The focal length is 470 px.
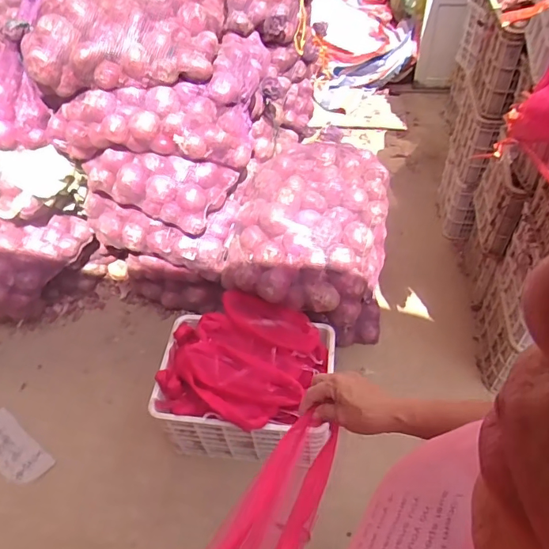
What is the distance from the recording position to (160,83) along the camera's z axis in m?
1.330

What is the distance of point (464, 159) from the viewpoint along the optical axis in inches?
66.34

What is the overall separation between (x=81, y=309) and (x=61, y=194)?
51.8cm

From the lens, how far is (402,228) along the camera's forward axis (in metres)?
1.980

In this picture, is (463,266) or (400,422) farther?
(463,266)

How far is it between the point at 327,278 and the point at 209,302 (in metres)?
0.557

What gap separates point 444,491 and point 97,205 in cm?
157.6

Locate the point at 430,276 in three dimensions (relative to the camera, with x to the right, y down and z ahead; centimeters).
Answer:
(60.6, 0.8, 184.1)

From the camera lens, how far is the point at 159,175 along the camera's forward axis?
4.587ft

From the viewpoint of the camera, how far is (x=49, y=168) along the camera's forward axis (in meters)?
1.535

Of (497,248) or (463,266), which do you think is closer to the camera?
(497,248)

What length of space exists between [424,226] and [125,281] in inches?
49.11

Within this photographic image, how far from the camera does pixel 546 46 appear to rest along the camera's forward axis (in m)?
1.111

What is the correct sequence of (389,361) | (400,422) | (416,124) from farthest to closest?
1. (416,124)
2. (389,361)
3. (400,422)

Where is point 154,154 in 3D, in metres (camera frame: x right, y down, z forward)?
(-0.359, -0.359, 1.423)

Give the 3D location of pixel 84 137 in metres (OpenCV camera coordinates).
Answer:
(-0.562, -0.405, 1.402)

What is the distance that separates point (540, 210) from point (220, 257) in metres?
0.932

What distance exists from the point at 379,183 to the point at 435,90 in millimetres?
1238

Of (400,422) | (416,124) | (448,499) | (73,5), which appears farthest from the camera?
(416,124)

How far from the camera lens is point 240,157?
1.439 meters

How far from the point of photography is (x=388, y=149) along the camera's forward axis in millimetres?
2263

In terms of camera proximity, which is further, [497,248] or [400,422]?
[497,248]

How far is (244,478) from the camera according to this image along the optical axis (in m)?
1.446
